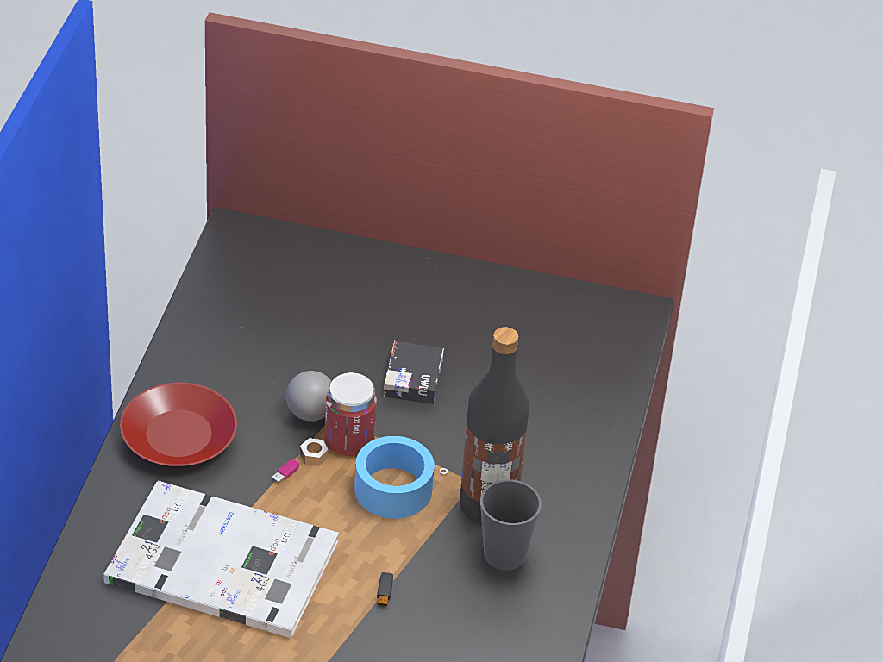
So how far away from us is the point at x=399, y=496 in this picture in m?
3.16
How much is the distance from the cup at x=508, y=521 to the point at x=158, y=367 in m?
0.55
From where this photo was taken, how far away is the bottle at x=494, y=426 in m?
3.06
